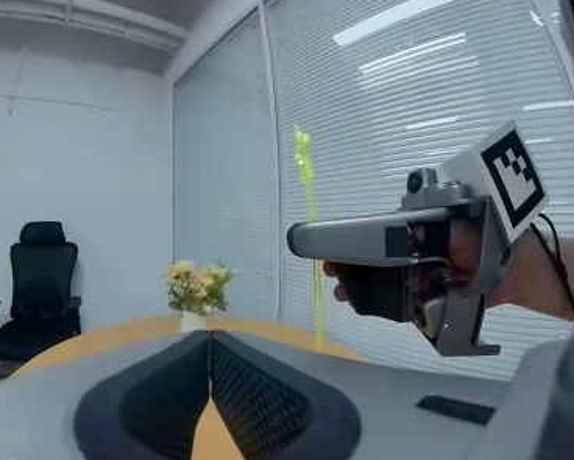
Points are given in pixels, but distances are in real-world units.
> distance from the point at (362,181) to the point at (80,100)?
86.6 in
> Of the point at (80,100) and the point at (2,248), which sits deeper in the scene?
The point at (80,100)
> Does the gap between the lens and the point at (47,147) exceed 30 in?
Yes
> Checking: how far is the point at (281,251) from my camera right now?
44.3 in
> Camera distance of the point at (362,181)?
35.4 in
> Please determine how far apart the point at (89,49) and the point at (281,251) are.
96.7 in
